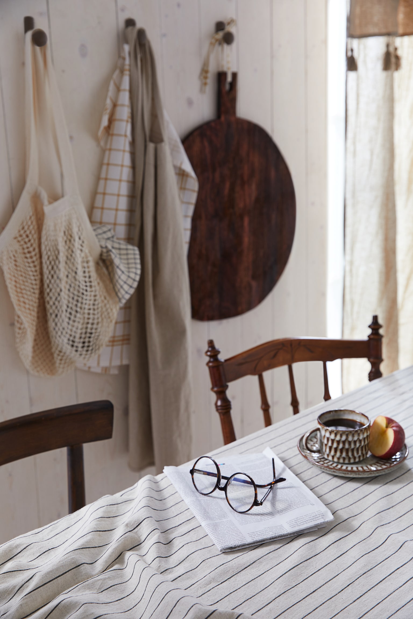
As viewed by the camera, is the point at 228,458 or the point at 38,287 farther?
the point at 38,287

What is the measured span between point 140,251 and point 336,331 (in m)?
1.06

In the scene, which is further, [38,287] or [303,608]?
[38,287]

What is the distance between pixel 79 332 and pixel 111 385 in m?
0.32

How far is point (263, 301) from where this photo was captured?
1.89 metres

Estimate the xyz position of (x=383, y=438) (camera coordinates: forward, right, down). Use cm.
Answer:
(84, 29, 21)

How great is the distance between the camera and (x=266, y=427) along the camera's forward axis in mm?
1111

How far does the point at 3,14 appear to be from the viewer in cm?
122

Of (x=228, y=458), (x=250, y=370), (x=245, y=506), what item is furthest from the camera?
(x=250, y=370)

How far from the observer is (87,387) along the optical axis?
4.97ft

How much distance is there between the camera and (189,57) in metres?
1.56

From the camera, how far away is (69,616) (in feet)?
1.75

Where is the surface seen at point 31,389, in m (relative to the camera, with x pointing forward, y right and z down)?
(1.42, -0.48, 0.22)

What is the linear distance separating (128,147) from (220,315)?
636 millimetres

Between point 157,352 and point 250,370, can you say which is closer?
point 250,370

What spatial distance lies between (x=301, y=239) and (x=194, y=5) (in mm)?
867

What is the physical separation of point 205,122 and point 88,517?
128cm

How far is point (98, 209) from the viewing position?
4.66 ft

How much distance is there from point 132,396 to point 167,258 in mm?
425

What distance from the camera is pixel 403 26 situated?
1.76 meters

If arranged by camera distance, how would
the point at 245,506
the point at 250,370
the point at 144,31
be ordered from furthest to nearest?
the point at 144,31, the point at 250,370, the point at 245,506

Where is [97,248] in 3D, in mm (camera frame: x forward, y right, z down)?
(1302, -279, -157)

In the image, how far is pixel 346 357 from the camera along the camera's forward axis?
1.29 meters
